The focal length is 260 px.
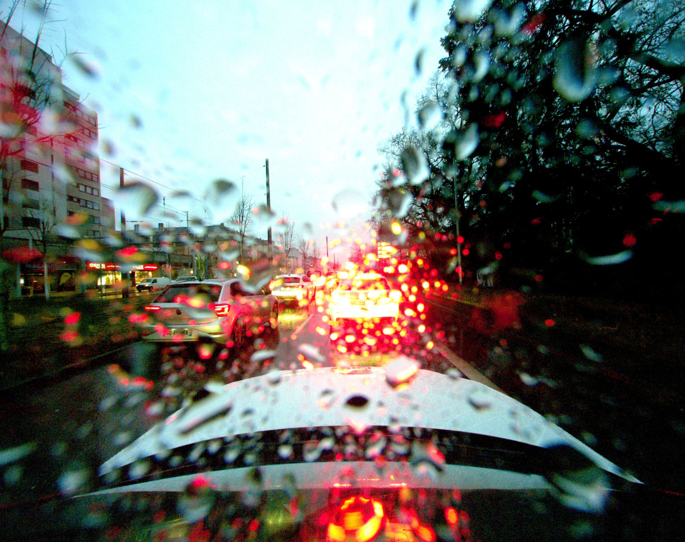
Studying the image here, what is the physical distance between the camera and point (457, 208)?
47.2 ft

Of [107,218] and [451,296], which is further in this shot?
[107,218]

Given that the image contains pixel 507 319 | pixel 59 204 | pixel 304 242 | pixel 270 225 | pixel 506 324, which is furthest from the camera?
pixel 59 204

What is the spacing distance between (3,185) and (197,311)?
3.92 m

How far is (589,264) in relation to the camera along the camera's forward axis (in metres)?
6.31

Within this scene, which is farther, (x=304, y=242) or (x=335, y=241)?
(x=304, y=242)

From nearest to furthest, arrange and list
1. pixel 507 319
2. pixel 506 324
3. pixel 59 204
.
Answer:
1. pixel 506 324
2. pixel 507 319
3. pixel 59 204

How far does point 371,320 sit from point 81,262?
48986mm

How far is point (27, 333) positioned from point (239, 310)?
20.5ft

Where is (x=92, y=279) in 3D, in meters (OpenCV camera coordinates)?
(-43.28, 1.73, 43.55)

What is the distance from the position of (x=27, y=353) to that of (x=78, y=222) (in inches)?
2424

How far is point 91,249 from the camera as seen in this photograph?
119ft

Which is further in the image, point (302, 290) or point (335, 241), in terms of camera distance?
point (302, 290)

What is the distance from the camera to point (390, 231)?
30202mm

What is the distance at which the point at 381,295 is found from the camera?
245 inches

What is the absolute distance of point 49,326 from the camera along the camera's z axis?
7.59 metres

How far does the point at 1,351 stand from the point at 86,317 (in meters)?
4.73

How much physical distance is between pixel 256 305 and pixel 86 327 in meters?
5.37

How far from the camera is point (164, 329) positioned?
4.57 meters

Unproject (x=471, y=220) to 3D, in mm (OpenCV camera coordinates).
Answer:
(6437, -2523, 13312)

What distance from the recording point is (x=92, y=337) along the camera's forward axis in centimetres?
599

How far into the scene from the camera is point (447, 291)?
40.0ft

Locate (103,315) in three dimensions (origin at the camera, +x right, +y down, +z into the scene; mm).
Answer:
(-9294, 1720, 9757)
